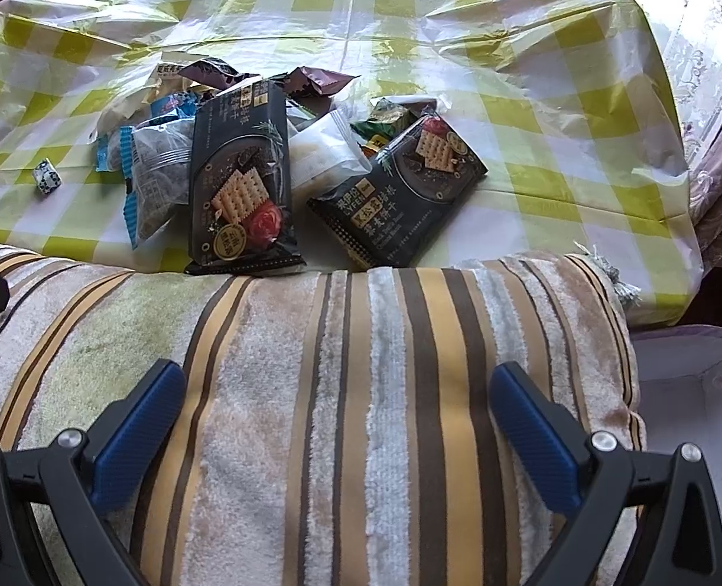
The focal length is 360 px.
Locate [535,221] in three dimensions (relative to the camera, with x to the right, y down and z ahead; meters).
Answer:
(0.122, -0.047, 0.228)

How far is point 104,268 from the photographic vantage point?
15.6cm

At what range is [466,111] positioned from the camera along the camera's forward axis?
29.2 centimetres

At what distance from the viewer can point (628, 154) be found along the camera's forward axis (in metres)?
0.261

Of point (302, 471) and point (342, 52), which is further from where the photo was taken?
point (342, 52)

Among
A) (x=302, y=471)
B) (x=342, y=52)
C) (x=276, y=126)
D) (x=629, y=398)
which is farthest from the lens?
(x=342, y=52)

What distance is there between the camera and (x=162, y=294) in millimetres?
131

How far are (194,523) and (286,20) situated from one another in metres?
0.505

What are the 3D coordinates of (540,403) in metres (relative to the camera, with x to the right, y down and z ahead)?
(0.049, 0.031, 0.088)

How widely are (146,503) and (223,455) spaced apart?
0.029 m

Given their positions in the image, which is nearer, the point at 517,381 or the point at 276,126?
the point at 517,381

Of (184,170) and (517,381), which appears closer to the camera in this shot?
(517,381)

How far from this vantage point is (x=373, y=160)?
0.631ft

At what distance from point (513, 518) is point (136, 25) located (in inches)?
24.59

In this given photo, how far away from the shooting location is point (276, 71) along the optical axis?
0.314 m

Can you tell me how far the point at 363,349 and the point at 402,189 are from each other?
0.369 ft

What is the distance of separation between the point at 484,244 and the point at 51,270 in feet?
0.824

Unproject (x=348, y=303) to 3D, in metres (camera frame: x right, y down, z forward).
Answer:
(-0.004, 0.004, 0.132)

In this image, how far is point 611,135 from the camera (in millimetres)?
269

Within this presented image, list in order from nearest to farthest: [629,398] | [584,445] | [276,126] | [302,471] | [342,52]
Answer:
1. [584,445]
2. [302,471]
3. [629,398]
4. [276,126]
5. [342,52]

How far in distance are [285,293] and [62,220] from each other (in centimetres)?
21.4

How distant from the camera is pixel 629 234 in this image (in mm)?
232

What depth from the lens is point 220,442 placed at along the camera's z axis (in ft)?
0.310
